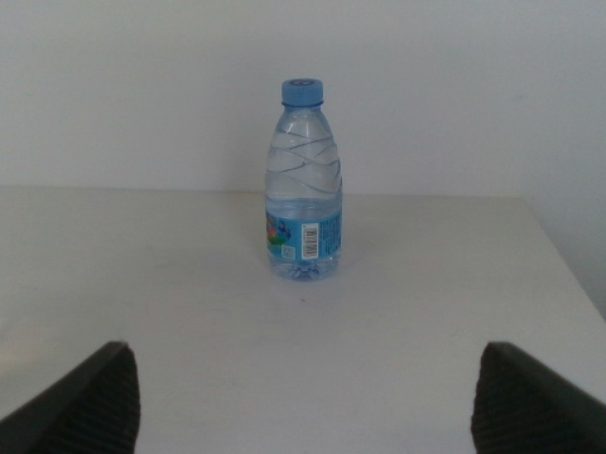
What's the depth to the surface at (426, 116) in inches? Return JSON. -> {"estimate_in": 24.4}
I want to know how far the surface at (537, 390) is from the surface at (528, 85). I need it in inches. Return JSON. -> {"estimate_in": 22.3}
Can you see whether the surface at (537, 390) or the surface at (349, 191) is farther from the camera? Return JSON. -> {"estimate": "surface at (349, 191)"}
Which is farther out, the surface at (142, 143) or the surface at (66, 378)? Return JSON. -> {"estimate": "surface at (142, 143)"}
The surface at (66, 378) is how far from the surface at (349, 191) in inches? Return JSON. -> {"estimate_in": 22.9}
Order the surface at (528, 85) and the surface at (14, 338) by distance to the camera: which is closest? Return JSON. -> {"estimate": "surface at (14, 338)"}
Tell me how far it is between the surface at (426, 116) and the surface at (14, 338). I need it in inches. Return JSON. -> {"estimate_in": 17.6}
